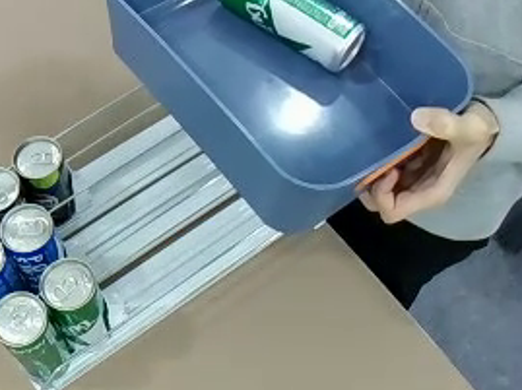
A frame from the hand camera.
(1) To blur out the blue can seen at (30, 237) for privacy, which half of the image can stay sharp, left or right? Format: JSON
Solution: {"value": "right"}
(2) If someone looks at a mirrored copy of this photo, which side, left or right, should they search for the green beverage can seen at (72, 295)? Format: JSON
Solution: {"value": "right"}
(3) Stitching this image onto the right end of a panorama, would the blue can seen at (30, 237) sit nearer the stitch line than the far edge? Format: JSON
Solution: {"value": "yes"}
